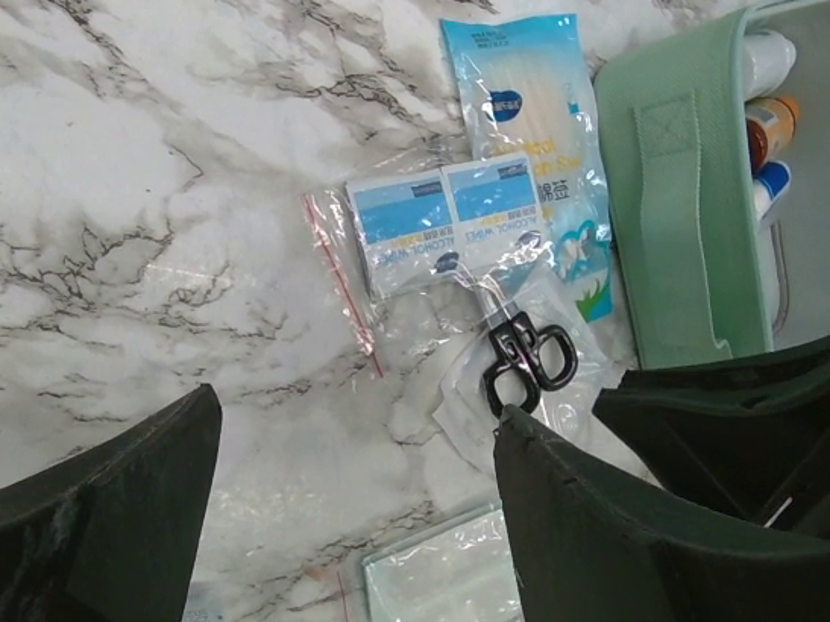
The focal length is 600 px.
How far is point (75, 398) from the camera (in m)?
0.201
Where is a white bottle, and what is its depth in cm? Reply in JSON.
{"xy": [770, 52], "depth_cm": 39.2}
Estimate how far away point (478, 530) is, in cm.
31.5
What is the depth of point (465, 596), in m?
0.307
